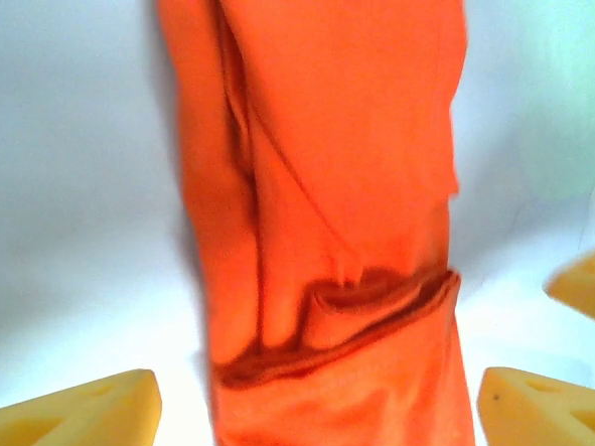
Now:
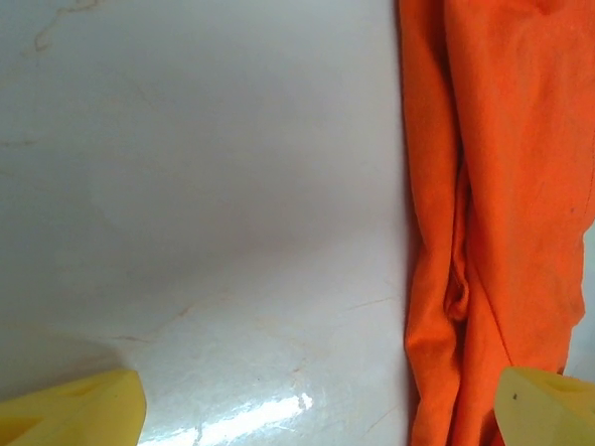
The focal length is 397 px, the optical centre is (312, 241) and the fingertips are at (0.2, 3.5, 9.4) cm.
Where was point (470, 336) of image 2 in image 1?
[262, 194]
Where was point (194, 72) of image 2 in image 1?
out of view
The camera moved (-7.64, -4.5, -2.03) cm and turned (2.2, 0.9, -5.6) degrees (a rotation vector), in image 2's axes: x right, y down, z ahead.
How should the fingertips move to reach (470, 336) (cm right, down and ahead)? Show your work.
Match in image 1: (262, 194)
Lens distortion: small
Corrected for the turn = (262, 194) rotated by (-2.2, -0.9, 5.6) degrees = (260, 204)
Parallax in x = 260 - 470 = -210 px
Pixels from centre = 260 - 312 = -52 px
Depth = (focal length * move right - pixels from centre * move ahead) / parallax = (397 * (-7.64) - (-52) * (-2.03)) / (-210) = (-3033.08 - 105.56) / (-210) = -3138.64 / (-210) = 14.9 cm
Right of the camera = (x - centre x) * depth / focal length = (470 - 312) * 14.9 / 397 = 5.9 cm
Down from the camera = (y - centre y) * depth / focal length = (336 - 241) * 14.9 / 397 = 3.6 cm
Offset = (right, down, depth) - fingertips = (5.9, 3.6, 14.9) - (0.2, 3.5, 9.4) = (5.7, 0.1, 5.5) cm
Is that point where the fingertips would close? no
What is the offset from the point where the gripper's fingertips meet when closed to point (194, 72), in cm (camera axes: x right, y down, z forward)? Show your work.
Match in image 1: out of view, so can't triangulate
Estimated depth ≈ 9.7 cm
Right of the camera = (x - centre x) * depth / focal length = (194 - 312) * 9.7 / 397 = -2.9 cm
Down from the camera = (y - centre y) * depth / focal length = (72 - 241) * 9.7 / 397 = -4.1 cm
Offset = (right, down, depth) - fingertips = (-2.9, -4.1, 9.7) - (0.2, 3.5, 9.4) = (-3.1, -7.6, 0.3) cm
Is that point where the fingertips would close? no
